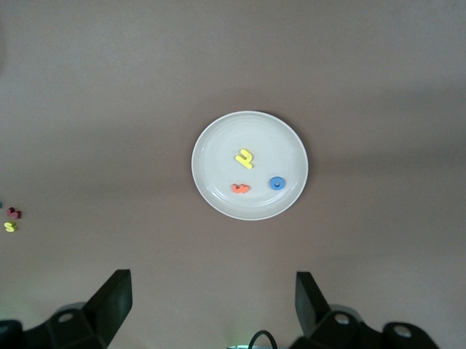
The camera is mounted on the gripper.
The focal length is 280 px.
Q: What distance along the pointing axis separates the jaws from the beige plate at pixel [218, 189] in centimetres? Answer in JSON.
A: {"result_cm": 36}
Q: is it lined up with the beige plate within 0.7 cm or not
Answer in JSON.
A: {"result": false}
